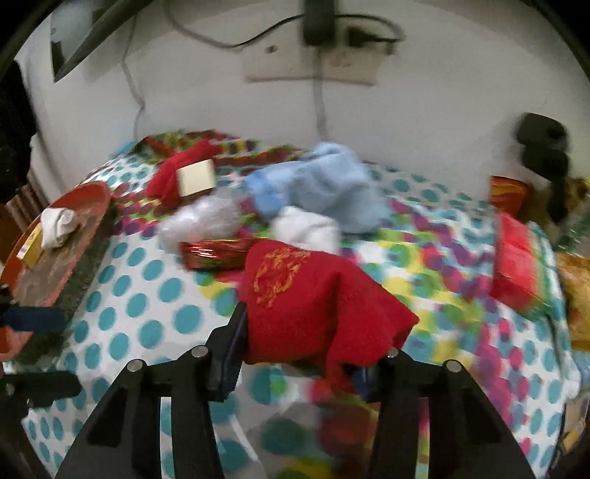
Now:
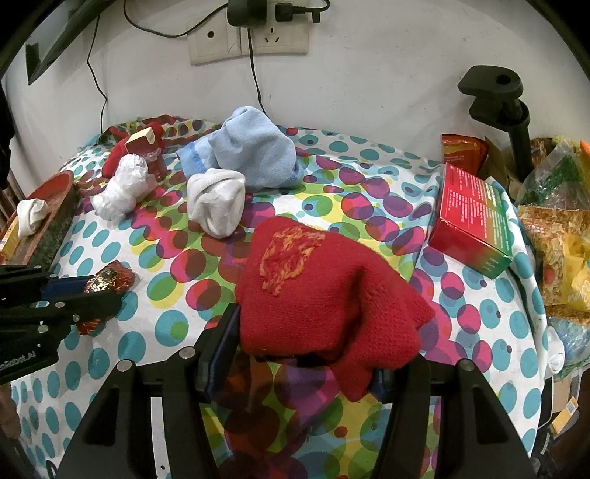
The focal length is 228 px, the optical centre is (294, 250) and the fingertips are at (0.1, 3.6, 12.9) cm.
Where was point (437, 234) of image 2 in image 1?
[496, 285]
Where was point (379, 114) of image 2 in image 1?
[439, 153]
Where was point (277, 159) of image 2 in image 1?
[369, 207]
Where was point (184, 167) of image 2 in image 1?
[258, 200]
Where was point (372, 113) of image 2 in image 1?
[432, 152]
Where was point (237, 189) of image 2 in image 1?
[334, 238]
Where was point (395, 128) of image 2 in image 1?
[449, 166]
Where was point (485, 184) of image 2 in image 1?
[530, 232]
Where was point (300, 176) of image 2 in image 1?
[380, 221]
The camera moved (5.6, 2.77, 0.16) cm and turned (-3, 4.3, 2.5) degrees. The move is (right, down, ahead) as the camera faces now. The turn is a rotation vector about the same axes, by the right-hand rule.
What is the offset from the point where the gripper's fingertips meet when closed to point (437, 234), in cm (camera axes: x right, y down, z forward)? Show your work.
Match in image 1: (496, 285)
Lens distortion: too large to triangulate
Estimated depth ~ 14.7 cm
Right of the camera ~ 10.8 cm
Down from the camera ~ -1.2 cm
Offset = (right, down, depth) - fingertips = (10.8, -1.2, 14.7) - (0.1, 3.6, 12.9) = (10.7, -4.8, 1.8) cm
Between the fingers? no
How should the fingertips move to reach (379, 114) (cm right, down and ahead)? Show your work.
Match in image 1: (439, 153)
Lens distortion: too large to triangulate
Estimated depth ~ 23.5 cm
Right of the camera ~ 10.8 cm
Down from the camera ~ -17.2 cm
Offset = (right, down, depth) - fingertips = (10.8, -17.2, 23.5) - (0.1, 3.6, 12.9) = (10.7, -20.8, 10.6) cm
Between the fingers? no
